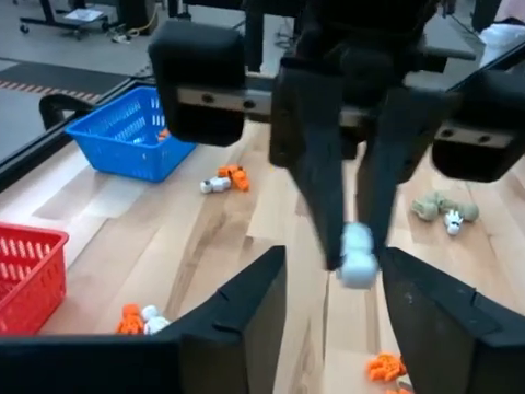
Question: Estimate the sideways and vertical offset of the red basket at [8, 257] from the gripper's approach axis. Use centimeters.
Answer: left: 24.3 centimeters, down: 8.1 centimeters

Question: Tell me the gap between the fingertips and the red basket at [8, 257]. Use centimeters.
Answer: 29.4 centimeters

